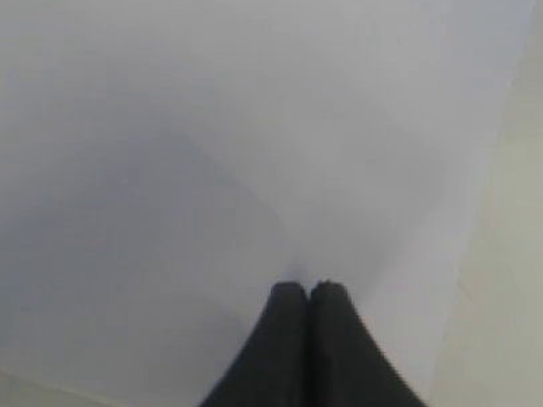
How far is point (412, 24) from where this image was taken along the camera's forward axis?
0.506 feet

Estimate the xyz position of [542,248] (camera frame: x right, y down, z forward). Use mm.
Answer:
(71, 12, 173)

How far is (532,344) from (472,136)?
5.5 centimetres

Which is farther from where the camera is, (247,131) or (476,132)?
(476,132)

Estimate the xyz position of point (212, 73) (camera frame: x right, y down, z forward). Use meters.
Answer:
(-0.011, -0.025, 0.127)

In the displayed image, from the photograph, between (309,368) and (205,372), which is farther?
(205,372)

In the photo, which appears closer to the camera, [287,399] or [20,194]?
[287,399]

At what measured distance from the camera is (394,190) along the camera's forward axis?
14.8 cm

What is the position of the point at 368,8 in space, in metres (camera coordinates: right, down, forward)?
(0.022, -0.044, 0.148)

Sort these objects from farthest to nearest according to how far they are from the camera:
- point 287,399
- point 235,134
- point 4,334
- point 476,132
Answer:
point 476,132
point 235,134
point 4,334
point 287,399

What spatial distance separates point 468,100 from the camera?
16.2 cm

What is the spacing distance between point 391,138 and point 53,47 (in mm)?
74

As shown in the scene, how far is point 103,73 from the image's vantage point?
0.12 m

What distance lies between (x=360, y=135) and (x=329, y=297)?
0.05 meters

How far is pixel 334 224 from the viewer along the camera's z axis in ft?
0.46

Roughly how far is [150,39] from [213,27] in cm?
1.3

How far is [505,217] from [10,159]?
0.385ft

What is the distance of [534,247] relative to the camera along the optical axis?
17.2 centimetres

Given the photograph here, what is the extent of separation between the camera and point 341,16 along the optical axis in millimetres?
144

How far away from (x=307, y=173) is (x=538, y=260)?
74mm

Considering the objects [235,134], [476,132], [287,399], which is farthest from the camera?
[476,132]

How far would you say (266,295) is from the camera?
130 mm

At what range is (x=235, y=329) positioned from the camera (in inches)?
4.99
